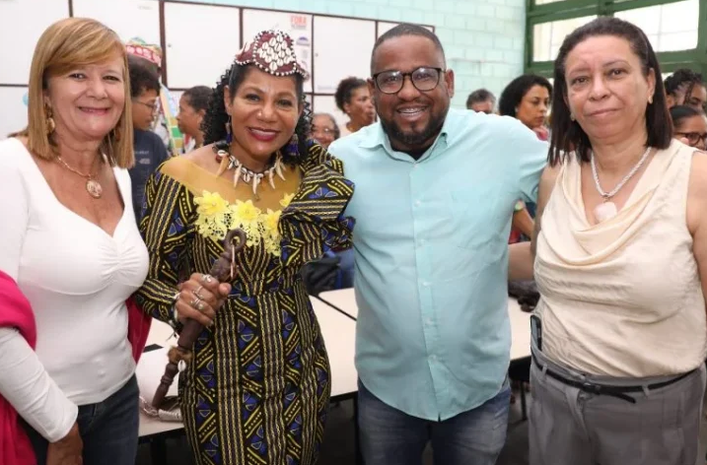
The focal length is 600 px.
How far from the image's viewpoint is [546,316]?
153cm

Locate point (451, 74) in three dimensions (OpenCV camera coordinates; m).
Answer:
(0.30, -0.48, 1.82)

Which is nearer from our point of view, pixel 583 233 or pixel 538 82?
pixel 583 233

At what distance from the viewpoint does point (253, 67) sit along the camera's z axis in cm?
154

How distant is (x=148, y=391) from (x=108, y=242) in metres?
0.85

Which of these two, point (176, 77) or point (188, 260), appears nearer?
point (188, 260)

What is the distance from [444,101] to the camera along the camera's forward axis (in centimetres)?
176

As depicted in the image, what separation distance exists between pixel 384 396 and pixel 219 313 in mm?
588

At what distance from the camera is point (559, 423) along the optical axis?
148 cm

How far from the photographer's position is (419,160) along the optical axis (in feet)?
5.76

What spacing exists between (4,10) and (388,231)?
4.36m

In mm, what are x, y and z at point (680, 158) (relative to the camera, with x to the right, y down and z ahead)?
(760, -173, 1379)

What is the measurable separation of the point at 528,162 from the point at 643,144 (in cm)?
36

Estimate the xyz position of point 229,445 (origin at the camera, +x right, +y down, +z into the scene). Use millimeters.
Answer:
(-314, 541, 1514)

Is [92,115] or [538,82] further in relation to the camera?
[538,82]

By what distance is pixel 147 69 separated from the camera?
340cm

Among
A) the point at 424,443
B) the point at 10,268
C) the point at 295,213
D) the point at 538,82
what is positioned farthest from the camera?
the point at 538,82

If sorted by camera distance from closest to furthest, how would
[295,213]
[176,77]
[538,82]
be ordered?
[295,213]
[538,82]
[176,77]

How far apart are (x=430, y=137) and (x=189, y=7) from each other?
4269mm

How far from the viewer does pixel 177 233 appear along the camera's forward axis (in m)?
1.51

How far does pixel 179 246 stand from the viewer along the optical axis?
1546 millimetres

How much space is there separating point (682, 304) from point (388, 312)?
0.76 m

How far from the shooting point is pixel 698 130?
295 centimetres
